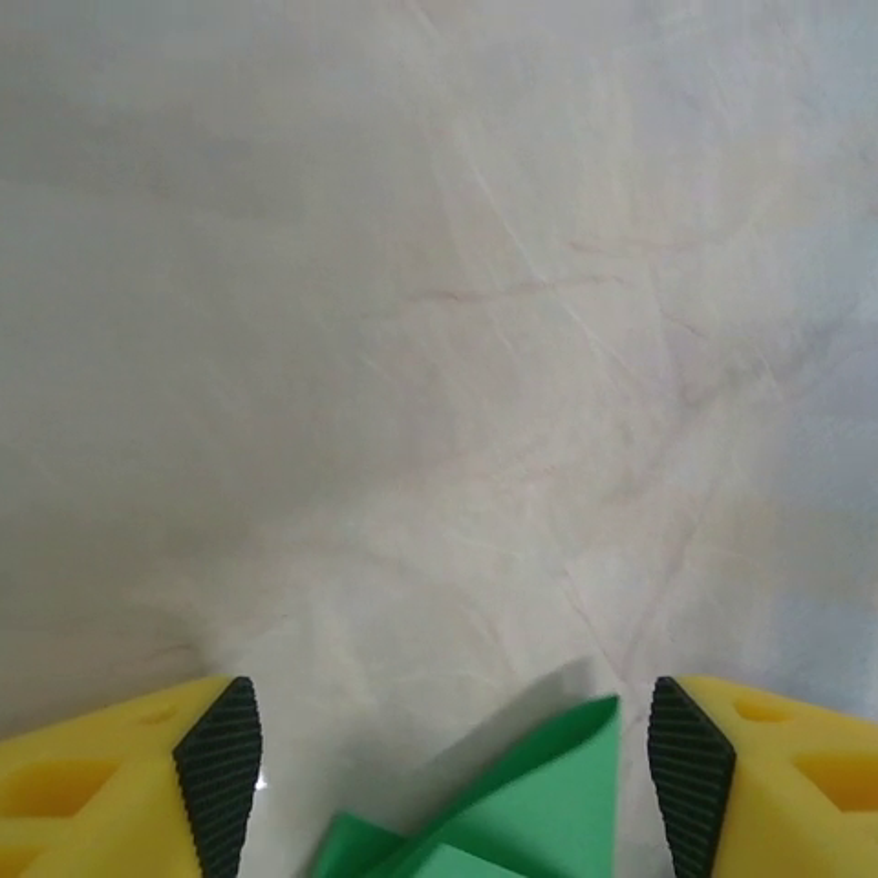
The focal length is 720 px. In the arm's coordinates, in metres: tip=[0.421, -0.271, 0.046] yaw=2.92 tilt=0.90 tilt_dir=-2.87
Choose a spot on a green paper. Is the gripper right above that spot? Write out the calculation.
Green paper: at (536, 818)
Going straight down, the gripper lands at: (329, 664)
Offset right in the picture: about 0.046 m
Offset up in the picture: about -0.044 m
Picture right, in the arm's axes = (cos(yaw), sin(yaw)) = (cos(2.92), sin(2.92)) = (-0.976, 0.220)
Picture up, in the arm's axes = (-sin(yaw), cos(yaw)) = (-0.220, -0.976)
Move = offset right * picture right + offset up * picture up = 0.046 * (-0.976, 0.220) + (-0.044) * (-0.220, -0.976) = (-0.035, 0.053) m
Target = tip + move = (0.421, -0.271) + (-0.035, 0.053) = (0.386, -0.218) m
Length of the move = sqrt((-0.035)^2 + 0.053^2) = 0.064 m
Lined up (within 0.02 m)? 0.064 >= 0.02, so no
